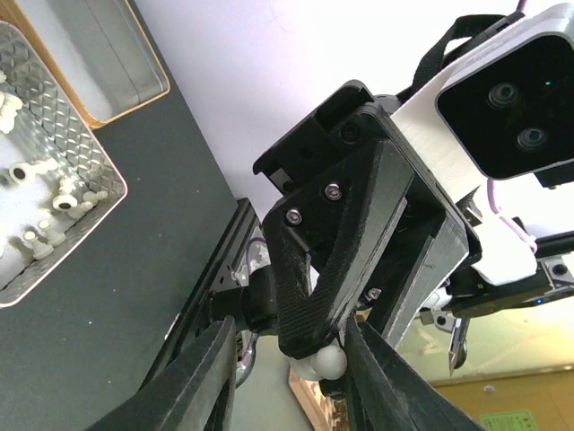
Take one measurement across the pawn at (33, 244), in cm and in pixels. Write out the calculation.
True size ≈ 2.4 cm
Endpoints: (23, 237), (47, 255)
Size in the image = √((47 - 23)² + (255 - 237)²) = 30 px
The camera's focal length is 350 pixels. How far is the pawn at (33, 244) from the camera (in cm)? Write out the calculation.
Depth = focal length · true size / size in the image = 350 · 2.4 / 30 = 28.0 cm
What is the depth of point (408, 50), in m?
0.606
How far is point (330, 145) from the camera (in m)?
0.149
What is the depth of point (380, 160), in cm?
12.1
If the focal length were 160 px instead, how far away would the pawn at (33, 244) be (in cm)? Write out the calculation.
Depth = focal length · true size / size in the image = 160 · 2.4 / 30 = 12.8 cm
